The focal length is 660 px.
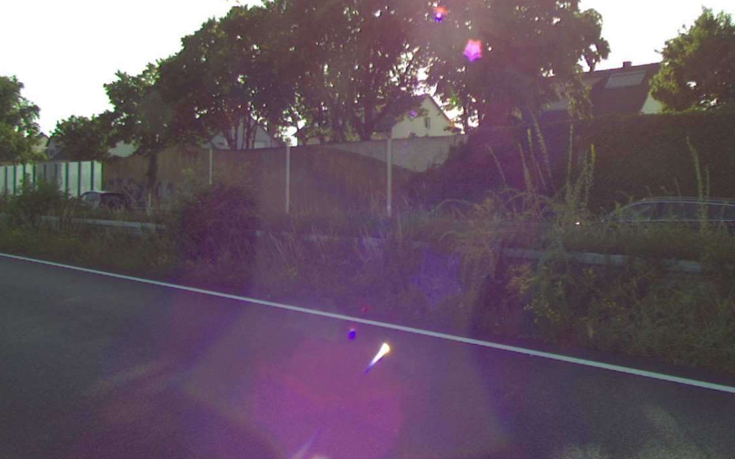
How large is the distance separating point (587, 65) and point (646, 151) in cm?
709

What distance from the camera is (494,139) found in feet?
70.6

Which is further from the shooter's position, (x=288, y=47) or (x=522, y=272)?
(x=288, y=47)

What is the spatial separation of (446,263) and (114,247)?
8.20 metres

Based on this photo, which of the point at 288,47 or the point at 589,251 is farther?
the point at 288,47

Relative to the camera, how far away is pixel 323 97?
3194 cm

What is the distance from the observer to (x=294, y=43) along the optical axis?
30.1m

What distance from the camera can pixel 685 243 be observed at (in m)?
6.22

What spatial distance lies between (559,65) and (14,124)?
70.5 m

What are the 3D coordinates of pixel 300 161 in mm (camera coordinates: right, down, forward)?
(-2916, -2849, 28502)

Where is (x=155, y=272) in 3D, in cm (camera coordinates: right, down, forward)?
(-348, 68, 1113)

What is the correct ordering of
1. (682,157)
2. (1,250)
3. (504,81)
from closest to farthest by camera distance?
(1,250)
(682,157)
(504,81)

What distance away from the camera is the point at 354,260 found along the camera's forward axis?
8.96 m

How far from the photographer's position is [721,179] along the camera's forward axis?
16894 mm

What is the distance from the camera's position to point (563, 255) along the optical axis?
690cm

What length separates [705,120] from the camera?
1697cm

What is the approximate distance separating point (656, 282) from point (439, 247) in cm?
259

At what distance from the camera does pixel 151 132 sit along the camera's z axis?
127 feet

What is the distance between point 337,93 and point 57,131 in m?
30.8

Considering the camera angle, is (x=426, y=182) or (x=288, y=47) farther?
(x=288, y=47)

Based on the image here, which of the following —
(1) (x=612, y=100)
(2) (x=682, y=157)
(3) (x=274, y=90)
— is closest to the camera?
(2) (x=682, y=157)

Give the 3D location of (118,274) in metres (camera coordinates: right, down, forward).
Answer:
(-4.13, 0.72, 11.22)

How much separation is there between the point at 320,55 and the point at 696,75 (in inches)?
624
